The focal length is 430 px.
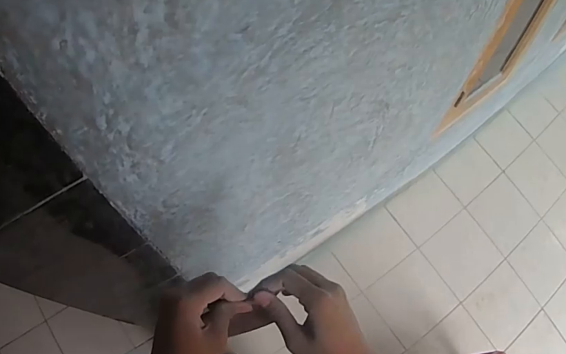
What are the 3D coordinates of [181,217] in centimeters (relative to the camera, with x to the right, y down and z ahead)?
(-15.7, 6.4, 64.2)

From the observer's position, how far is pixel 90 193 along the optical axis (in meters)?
0.437

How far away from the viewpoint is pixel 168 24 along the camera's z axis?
319 millimetres

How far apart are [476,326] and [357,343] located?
4.741 ft

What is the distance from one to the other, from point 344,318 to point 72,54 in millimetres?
350

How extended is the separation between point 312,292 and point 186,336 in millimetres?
136

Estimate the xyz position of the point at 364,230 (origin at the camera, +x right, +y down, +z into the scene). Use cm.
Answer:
(33.7, 22.2, 173.1)

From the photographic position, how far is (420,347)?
1.552 m

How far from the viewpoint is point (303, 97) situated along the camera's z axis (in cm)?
57.2

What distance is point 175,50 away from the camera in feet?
1.152

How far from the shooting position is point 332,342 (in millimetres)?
407

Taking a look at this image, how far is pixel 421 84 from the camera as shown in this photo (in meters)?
0.831

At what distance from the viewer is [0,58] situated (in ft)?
0.770

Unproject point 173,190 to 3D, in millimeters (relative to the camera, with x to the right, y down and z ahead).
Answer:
(-146, 19, 555)

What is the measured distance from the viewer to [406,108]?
89.5 cm
